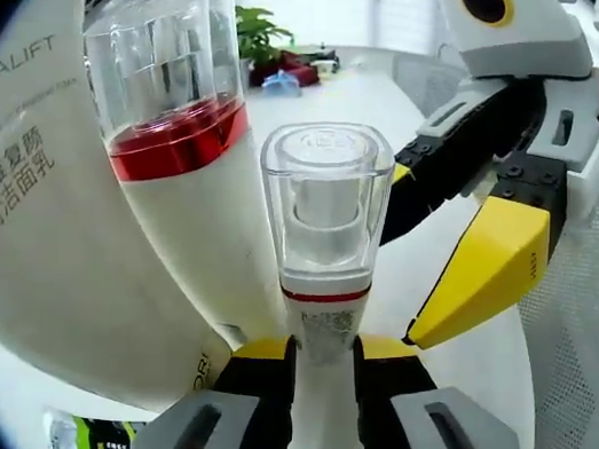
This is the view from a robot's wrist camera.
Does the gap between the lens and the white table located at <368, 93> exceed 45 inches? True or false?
False
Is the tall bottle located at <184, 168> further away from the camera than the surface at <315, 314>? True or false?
False
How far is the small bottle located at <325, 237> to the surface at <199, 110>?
approx 1.8 inches
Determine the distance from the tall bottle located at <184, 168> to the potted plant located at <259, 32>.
That's roughly 33.9 inches.
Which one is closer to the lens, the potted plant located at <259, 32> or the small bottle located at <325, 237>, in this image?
The small bottle is in front.
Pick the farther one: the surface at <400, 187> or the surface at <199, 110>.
The surface at <400, 187> is further.
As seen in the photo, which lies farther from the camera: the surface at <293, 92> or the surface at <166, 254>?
I'd go with the surface at <293, 92>.
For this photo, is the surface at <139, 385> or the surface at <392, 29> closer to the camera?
The surface at <139, 385> is closer.
